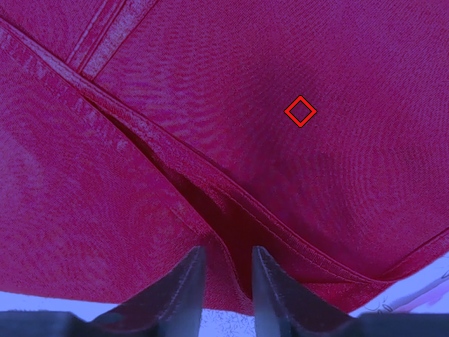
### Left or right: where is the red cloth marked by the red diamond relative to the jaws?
right

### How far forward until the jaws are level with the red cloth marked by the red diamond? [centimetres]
4.2 centimetres

